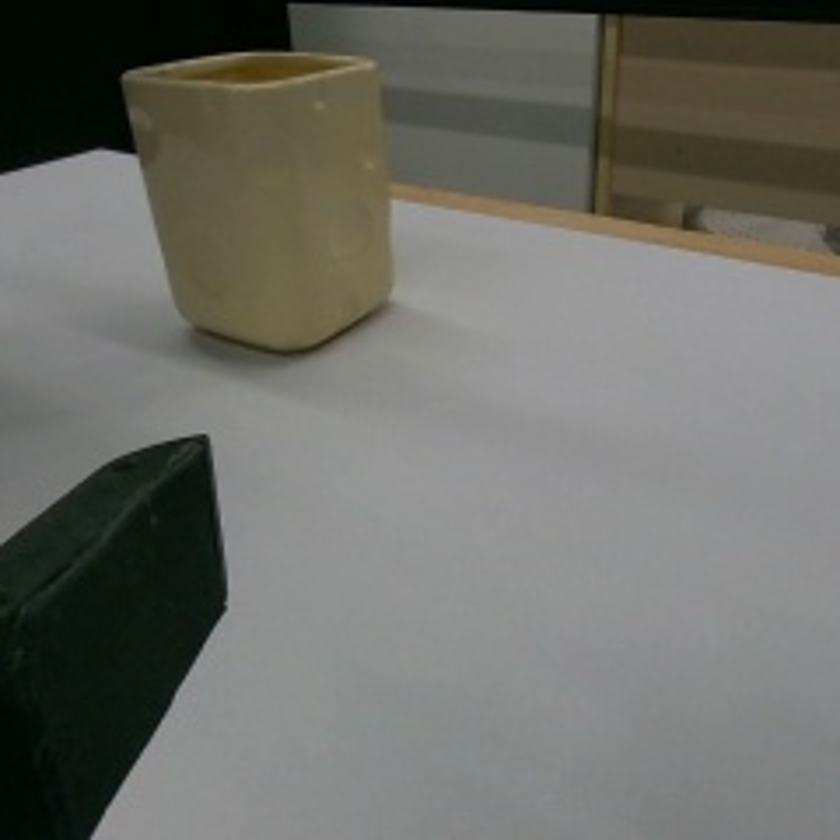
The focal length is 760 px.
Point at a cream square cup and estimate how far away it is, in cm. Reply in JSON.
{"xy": [271, 190], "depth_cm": 28.5}
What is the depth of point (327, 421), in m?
0.283
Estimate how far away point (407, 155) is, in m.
1.707
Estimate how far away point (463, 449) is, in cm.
26.7
